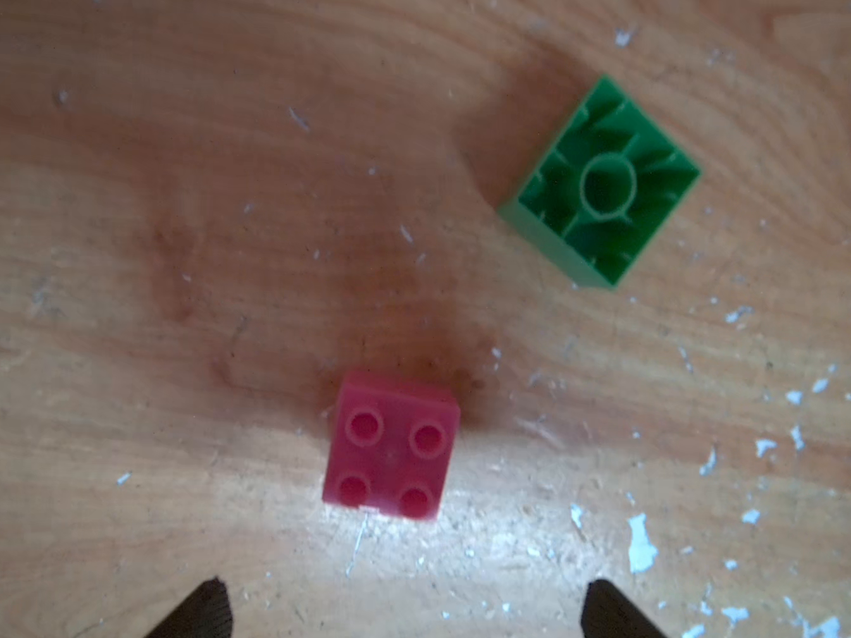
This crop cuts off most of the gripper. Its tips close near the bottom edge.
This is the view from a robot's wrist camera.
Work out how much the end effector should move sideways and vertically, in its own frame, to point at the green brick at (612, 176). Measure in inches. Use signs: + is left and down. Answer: (-2.0, -3.1)
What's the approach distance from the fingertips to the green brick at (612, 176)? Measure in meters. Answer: 0.047
